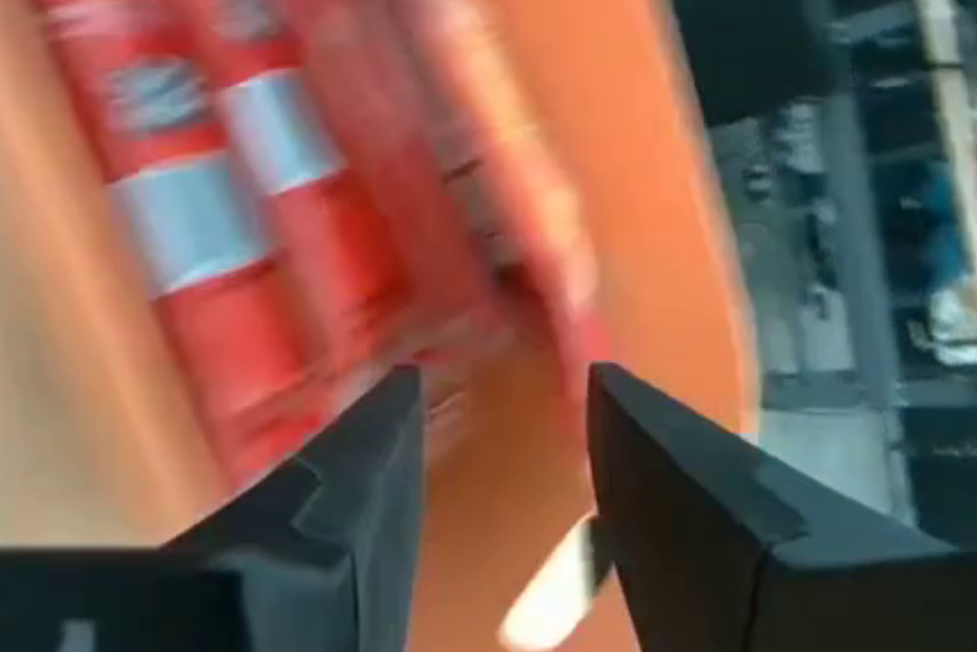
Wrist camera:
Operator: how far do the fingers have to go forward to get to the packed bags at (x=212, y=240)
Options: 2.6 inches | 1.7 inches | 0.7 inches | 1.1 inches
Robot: 2.6 inches
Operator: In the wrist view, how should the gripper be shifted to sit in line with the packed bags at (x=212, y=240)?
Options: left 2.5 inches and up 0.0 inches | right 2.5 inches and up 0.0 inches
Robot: left 2.5 inches and up 0.0 inches
